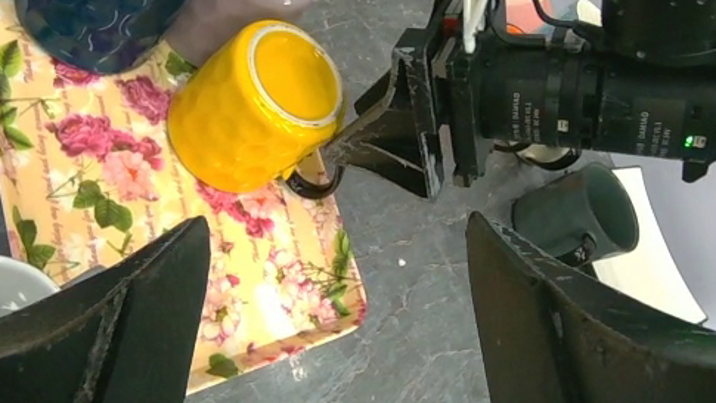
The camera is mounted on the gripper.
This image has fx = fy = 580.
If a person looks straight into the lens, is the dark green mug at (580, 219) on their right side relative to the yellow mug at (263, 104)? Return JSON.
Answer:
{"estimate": "no"}
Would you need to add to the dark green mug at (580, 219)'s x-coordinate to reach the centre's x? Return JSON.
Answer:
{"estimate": "no"}
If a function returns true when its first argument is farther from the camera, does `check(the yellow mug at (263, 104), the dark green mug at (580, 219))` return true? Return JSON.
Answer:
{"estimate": "no"}
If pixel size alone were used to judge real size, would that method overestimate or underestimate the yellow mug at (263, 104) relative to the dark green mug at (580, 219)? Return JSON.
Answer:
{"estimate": "overestimate"}
